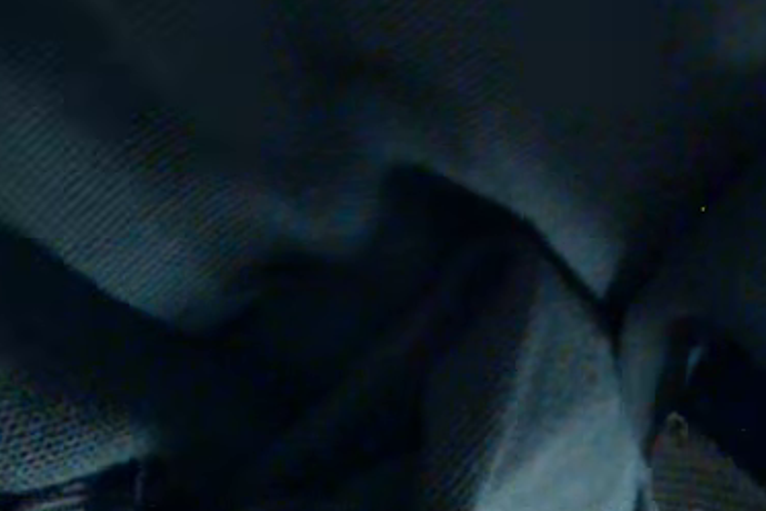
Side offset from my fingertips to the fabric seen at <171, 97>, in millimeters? 24 mm left.
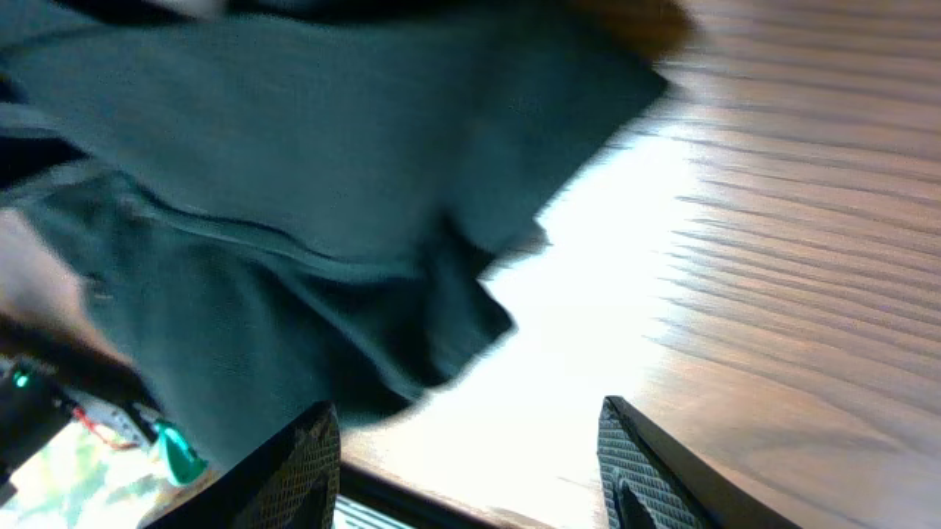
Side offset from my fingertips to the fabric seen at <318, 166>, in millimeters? 41 mm left.
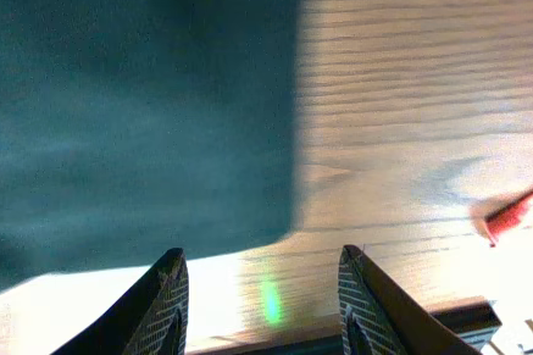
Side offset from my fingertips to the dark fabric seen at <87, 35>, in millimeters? 59 mm left.
